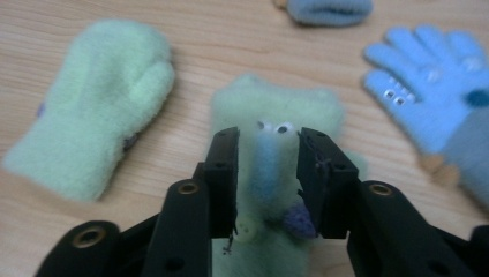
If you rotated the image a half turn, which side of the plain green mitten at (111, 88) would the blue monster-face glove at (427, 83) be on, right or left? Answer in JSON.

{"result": "left"}

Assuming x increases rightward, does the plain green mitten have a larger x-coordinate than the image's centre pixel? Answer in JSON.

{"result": "no"}

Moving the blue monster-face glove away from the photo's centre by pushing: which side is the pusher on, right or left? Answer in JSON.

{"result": "left"}

